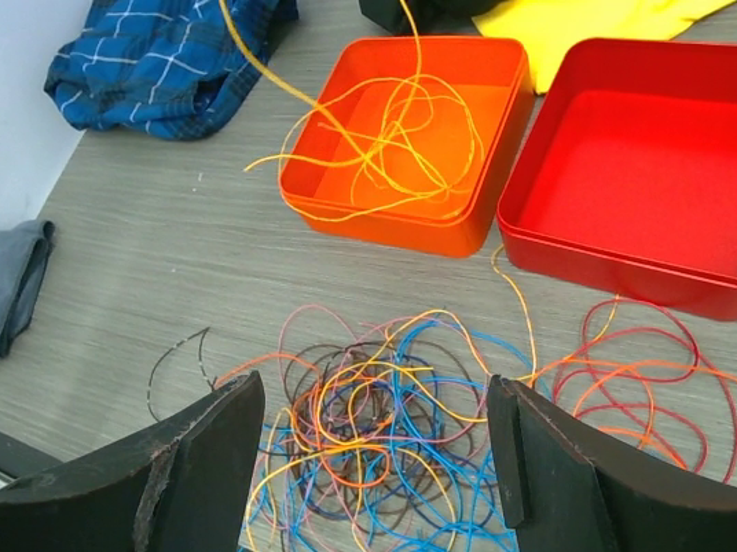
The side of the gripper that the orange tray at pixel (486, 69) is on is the right.
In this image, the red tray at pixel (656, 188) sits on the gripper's right.
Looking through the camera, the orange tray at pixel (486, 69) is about 49.0 centimeters away.
